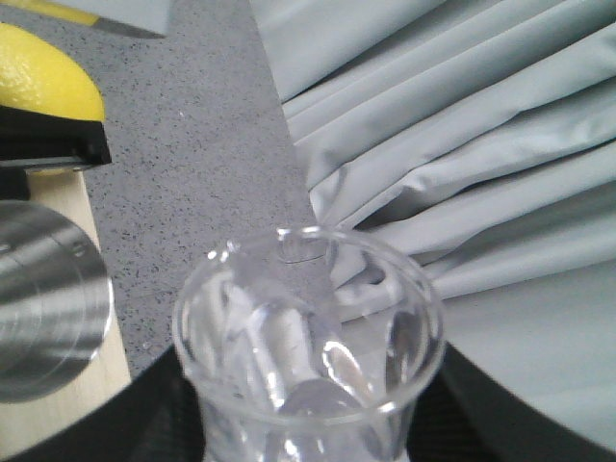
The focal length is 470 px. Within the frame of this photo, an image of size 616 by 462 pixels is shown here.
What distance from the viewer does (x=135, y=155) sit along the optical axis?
36.1 cm

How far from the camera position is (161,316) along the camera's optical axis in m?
0.335

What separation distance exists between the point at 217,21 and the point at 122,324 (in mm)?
366

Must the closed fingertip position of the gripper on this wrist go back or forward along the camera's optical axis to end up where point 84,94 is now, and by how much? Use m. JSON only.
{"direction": "forward", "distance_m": 0.118}

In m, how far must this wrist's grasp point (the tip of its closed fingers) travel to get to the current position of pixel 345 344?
0.010

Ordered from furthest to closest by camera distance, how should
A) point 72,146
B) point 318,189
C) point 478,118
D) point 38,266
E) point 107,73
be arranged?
point 318,189
point 478,118
point 107,73
point 72,146
point 38,266

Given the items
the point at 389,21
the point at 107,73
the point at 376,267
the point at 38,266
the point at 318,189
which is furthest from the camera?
the point at 318,189

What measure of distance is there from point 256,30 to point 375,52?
15.8cm

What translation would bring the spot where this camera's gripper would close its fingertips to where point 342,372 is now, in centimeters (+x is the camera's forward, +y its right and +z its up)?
(0.4, 0.7, -0.7)

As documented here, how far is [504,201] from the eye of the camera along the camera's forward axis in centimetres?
46.4

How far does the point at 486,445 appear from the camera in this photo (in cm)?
6.5

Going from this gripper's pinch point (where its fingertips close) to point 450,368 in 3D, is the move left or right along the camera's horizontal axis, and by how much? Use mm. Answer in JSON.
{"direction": "right", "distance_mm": 25}

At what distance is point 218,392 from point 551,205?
0.461m

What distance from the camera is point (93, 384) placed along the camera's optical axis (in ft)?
0.850

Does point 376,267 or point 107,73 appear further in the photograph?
point 107,73

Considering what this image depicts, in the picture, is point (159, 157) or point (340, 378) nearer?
point (340, 378)

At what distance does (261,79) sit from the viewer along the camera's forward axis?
577 mm

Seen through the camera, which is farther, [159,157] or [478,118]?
[478,118]

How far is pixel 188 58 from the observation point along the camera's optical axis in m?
0.461

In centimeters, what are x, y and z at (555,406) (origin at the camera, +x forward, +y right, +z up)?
(46.2, 23.7, -18.1)

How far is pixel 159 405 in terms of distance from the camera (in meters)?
0.076

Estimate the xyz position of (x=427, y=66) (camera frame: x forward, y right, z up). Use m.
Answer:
(0.506, 0.124, 0.164)

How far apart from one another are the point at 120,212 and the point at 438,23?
40.4 centimetres

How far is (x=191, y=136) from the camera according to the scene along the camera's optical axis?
1.398 ft

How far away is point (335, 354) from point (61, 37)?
0.327 metres

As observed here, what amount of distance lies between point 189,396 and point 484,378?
0.054 m

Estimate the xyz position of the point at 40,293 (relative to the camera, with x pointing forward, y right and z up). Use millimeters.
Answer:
(127, -72, -19)
